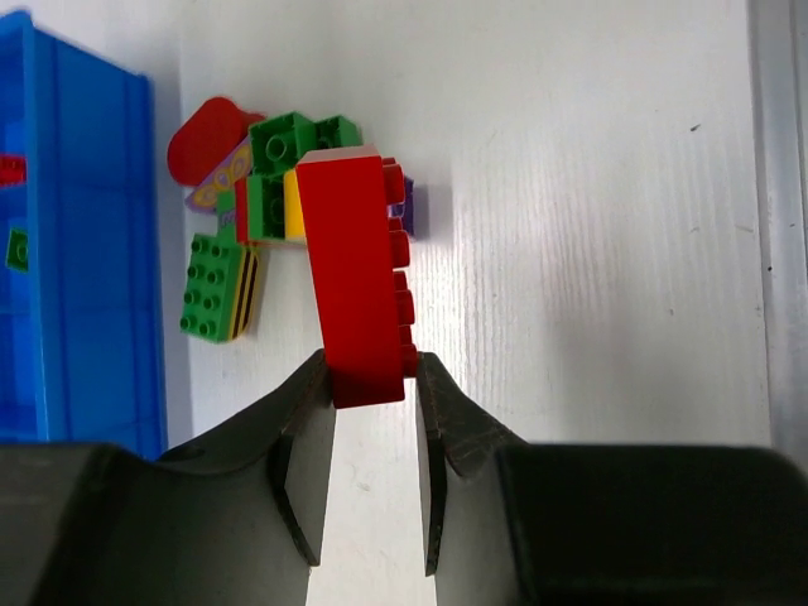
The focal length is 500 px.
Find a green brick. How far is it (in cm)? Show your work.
Location: (282, 139)
Edge pixels: (252, 148), (316, 140)
Apparent size = √((316 − 252)² + (148 − 140)²) = 64 px
Actual size ≈ 3.6 cm
Depth = focal length × actual size ÷ apparent size = 500 × 3.6 ÷ 64 = 28.1 cm
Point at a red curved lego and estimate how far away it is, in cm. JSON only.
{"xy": [215, 131], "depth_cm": 29.4}
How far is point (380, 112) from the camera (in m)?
0.286
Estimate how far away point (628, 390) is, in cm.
23.7
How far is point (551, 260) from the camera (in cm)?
25.0
